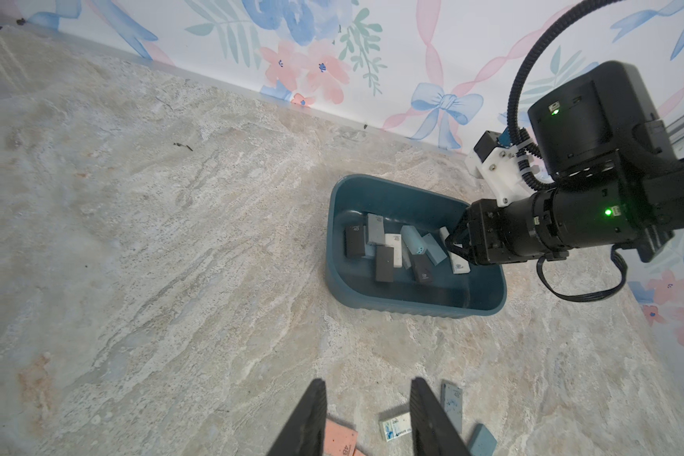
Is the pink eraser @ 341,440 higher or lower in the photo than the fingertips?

lower

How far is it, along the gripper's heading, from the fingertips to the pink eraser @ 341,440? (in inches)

3.2 inches

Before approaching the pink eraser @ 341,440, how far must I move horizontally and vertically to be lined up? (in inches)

left: 1.1 inches and down: 7.5 inches

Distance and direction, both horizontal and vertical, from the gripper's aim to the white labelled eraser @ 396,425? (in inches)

right: 1.1 inches and down: 7.9 inches

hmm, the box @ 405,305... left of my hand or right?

right

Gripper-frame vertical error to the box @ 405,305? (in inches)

down: 3.9 inches

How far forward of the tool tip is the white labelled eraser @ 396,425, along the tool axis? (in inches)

4.0 inches

